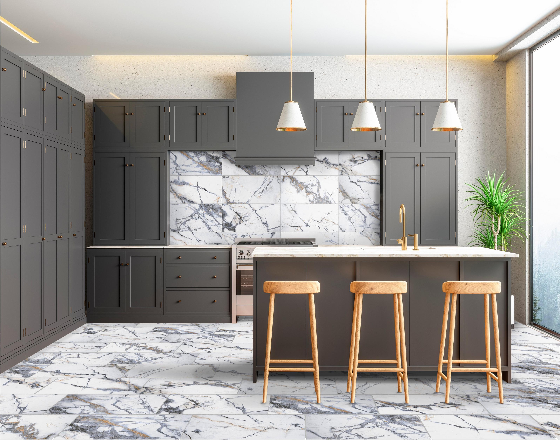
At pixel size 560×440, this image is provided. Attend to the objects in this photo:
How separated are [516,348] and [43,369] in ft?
14.2

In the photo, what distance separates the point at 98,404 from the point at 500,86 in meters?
5.73

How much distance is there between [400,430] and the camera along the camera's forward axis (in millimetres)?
2406

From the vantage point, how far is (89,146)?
5312 mm

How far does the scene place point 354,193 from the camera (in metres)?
5.36

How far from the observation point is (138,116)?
497 cm

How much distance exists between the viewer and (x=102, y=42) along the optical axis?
4.88m

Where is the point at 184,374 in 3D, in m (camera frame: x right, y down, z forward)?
(-0.78, 1.25, 3.29)

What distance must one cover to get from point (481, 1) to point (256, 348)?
12.6ft

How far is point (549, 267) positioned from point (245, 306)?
11.4 feet

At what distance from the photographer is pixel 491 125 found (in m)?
5.34

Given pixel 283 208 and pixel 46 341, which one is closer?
pixel 46 341

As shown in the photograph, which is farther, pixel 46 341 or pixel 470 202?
pixel 470 202

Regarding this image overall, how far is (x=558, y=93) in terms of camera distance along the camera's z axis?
4.36m

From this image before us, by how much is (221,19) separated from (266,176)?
1.94 m

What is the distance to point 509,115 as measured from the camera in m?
5.25

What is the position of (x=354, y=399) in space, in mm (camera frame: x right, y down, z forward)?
(516, 1239, 2799)

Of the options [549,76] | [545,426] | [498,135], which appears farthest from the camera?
[498,135]

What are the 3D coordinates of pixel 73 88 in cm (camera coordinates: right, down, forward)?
(-255, -163, 501)

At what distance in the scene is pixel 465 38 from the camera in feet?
15.6

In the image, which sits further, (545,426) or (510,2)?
(510,2)

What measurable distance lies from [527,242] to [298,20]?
12.0ft

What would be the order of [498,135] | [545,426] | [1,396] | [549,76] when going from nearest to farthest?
[545,426] → [1,396] → [549,76] → [498,135]
